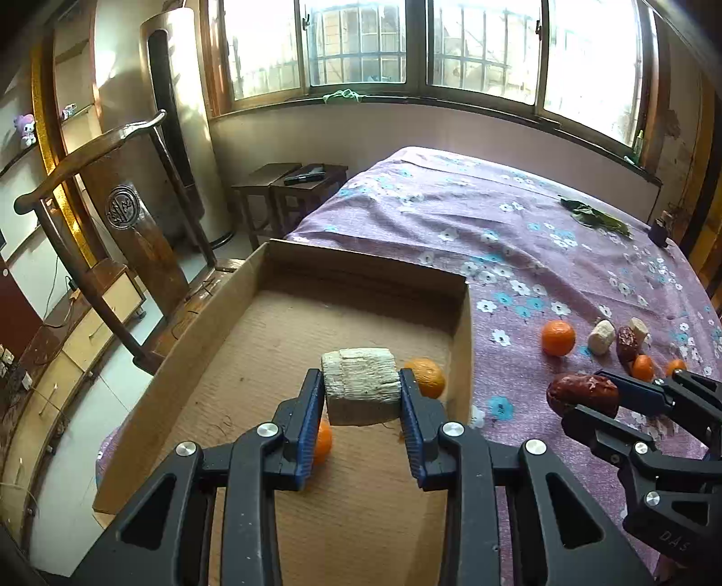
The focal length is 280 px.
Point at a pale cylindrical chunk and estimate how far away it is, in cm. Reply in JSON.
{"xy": [361, 381], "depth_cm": 10.6}
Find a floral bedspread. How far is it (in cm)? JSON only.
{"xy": [497, 217], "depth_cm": 40.2}
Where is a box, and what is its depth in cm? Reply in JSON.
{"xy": [253, 289], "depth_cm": 26.2}
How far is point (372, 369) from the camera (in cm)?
11.0
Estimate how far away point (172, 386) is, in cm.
17.0
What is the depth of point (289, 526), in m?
0.127
